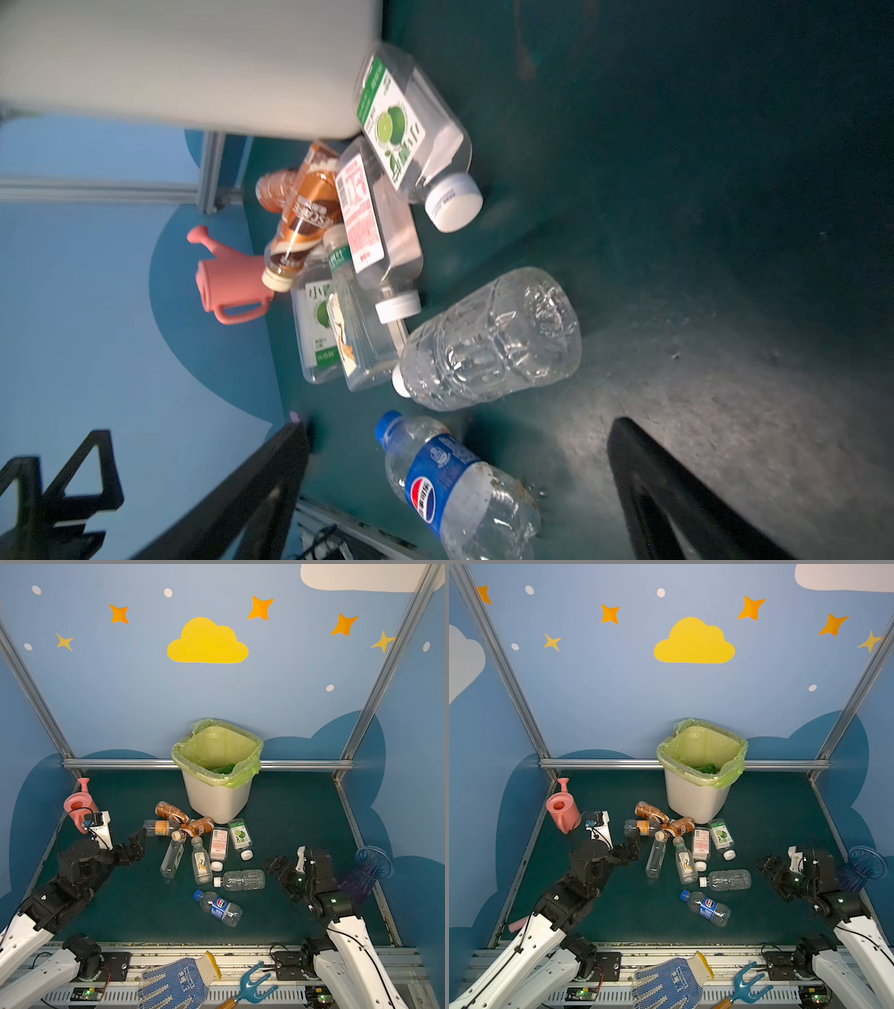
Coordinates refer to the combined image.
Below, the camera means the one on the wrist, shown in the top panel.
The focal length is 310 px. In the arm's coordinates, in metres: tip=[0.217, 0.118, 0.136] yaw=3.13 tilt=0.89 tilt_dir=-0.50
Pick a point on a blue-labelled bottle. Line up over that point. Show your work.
Blue-labelled bottle: at (455, 485)
Spot straight below the gripper: (606, 337)
Gap right in the picture ≈ -0.079 m
Gap up in the picture ≈ -0.106 m
Picture right, in the arm's axes = (cos(yaw), sin(yaw)) = (cos(3.13), sin(3.13)) = (-1.000, 0.012)
Picture up, in the arm's axes = (-sin(yaw), cos(yaw)) = (-0.012, -1.000)
Move = gap right × picture right + gap up × picture up = -0.079 × (-1.000, 0.012) + (-0.106) × (-0.012, -1.000) = (0.080, 0.105) m
Goal = tip + move = (0.217, 0.118) + (0.080, 0.105) = (0.297, 0.223) m
Distance to move = √(0.080² + 0.105²) = 0.132 m
Lined up before moving (within 0.02 m)? 0.132 ≥ 0.02, so no
